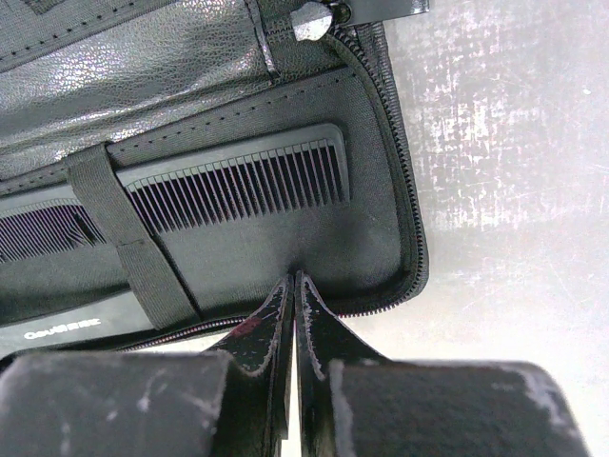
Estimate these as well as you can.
1. Less than 1.7 cm from the camera: is that where pixel [453, 443] is? Write 1 for yes and 0 for no.
0
2. what is distance of pixel [402, 179] to the camera
Round it.
Pixel [402, 179] lies at roughly 12 cm from the camera.
3. What's the camera depth reading for pixel [553, 145]? Round it.
From the viewpoint of this photo, pixel [553, 145] is 12 cm away.
